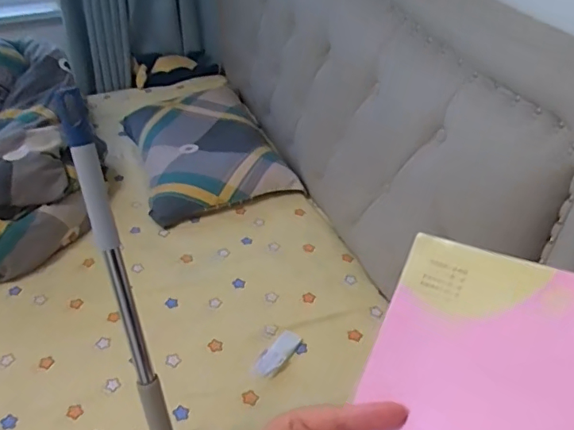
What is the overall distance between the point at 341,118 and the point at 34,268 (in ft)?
2.650

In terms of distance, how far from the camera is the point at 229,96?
192.4cm

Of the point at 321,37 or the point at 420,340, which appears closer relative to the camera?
the point at 420,340

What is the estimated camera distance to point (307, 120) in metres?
1.418

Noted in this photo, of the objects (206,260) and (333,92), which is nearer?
(333,92)

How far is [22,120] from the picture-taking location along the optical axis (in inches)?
50.27

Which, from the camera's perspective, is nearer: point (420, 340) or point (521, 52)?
point (420, 340)

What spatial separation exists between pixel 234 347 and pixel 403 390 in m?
0.812

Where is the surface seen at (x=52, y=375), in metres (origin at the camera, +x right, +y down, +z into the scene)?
(-0.476, 0.327, 1.040)

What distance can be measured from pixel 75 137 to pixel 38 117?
79.6 centimetres

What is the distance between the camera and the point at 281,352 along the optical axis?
1125mm

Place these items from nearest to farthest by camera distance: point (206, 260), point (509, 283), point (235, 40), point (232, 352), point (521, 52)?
point (509, 283) < point (521, 52) < point (232, 352) < point (206, 260) < point (235, 40)

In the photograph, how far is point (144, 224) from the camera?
1.423 metres

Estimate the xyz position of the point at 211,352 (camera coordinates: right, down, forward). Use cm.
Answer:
(-16.3, 29.6, 112.4)

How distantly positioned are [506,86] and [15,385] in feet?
3.385

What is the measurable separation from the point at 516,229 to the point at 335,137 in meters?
0.524

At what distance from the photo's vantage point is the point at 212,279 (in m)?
1.296

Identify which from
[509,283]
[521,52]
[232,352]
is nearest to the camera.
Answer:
[509,283]

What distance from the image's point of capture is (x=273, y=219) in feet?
4.788

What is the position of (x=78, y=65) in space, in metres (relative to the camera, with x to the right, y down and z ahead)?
(-0.893, -0.641, 2.196)

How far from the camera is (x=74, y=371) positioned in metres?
1.048

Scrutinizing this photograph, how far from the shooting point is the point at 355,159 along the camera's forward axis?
3.878ft

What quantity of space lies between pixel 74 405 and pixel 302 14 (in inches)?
39.26
